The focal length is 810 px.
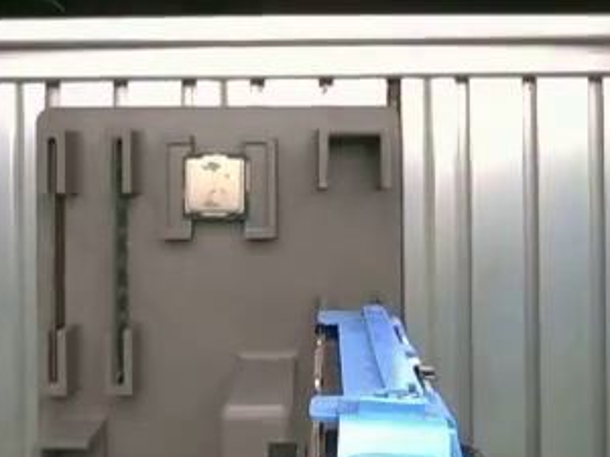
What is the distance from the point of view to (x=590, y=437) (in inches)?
18.85

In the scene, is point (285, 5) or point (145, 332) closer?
point (145, 332)

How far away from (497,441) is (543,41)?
0.237 meters

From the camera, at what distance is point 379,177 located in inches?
18.22

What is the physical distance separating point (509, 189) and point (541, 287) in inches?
2.39

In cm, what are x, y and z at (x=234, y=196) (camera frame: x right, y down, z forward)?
(-3.9, -1.9, 45.0)

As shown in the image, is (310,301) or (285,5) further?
(285,5)

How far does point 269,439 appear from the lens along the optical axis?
1.083 ft

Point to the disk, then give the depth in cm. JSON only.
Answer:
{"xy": [389, 453], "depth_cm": 12.9}

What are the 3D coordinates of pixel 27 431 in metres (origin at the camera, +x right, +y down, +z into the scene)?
(-0.161, 0.118, 0.480)

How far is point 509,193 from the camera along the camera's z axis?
47.1 centimetres

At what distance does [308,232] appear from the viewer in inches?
18.23

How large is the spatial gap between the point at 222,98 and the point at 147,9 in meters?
0.890

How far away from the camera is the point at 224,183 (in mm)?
450

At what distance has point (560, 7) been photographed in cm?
128.7

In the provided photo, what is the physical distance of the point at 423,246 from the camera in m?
0.473

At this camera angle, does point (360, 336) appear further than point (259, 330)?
No

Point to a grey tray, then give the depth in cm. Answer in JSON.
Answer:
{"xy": [310, 252], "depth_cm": 46.4}

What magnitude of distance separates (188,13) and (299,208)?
0.911 meters
